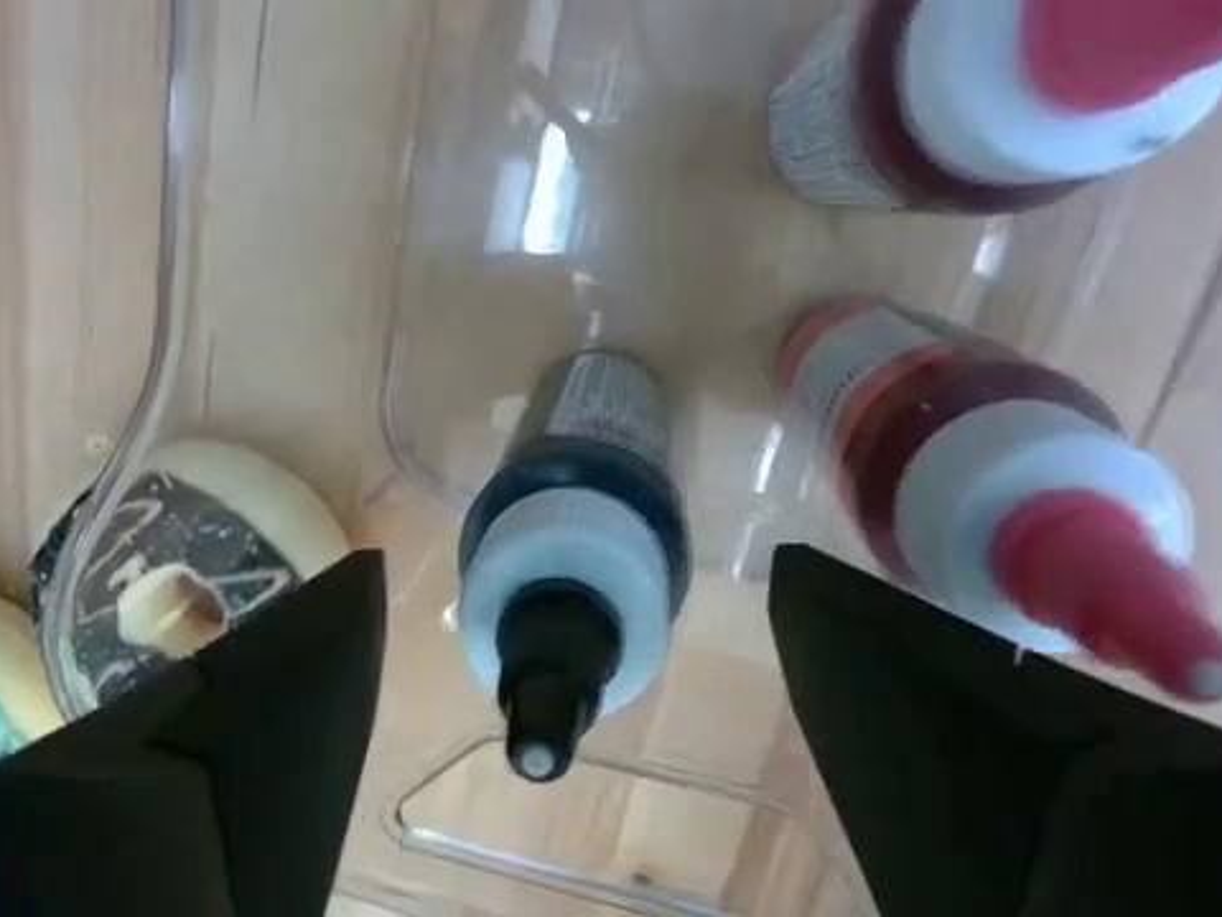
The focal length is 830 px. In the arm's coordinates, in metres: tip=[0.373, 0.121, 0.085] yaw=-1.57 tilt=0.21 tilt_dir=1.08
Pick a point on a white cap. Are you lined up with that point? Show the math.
White cap: at (566, 536)
Where the gripper would land: (601, 591)
Offset right in the image ≈ -0.004 m
Offset up in the image ≈ 0.010 m
Image right, in the arm's axes = (cos(yaw), sin(yaw)) = (cos(-1.57), sin(-1.57)) = (0.001, -1.000)
Image up, in the arm's axes = (-sin(yaw), cos(yaw)) = (1.000, 0.001)
Move = offset right × image right + offset up × image up = -0.004 × (0.001, -1.000) + 0.010 × (1.000, 0.001) = (0.010, 0.004) m
New position = tip + move = (0.373, 0.121) + (0.010, 0.004) = (0.383, 0.125) m
Distance to move = √(0.010² + 0.004²) = 0.011 m
Lined up (within 0.02 m)? 0.011 < 0.02, so yes
